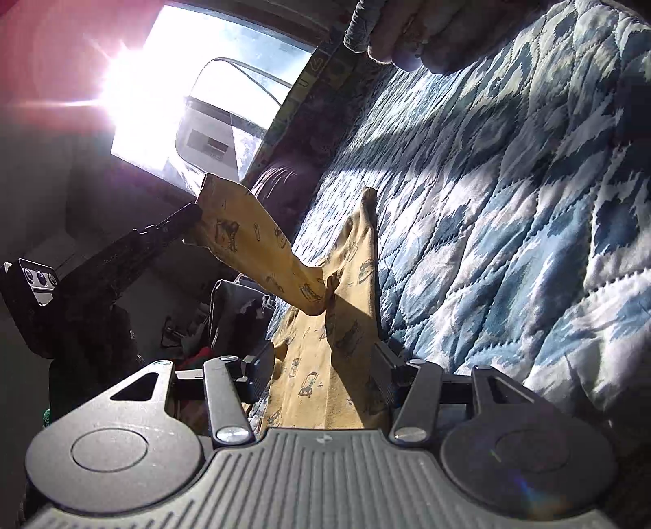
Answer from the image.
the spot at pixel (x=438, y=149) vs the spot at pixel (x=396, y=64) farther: The spot at pixel (x=396, y=64)
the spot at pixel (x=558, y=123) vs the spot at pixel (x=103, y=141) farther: The spot at pixel (x=103, y=141)
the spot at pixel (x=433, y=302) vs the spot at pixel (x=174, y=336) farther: The spot at pixel (x=174, y=336)
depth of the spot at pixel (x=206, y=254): 229.0 cm
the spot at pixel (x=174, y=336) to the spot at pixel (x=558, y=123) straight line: 217.4 cm
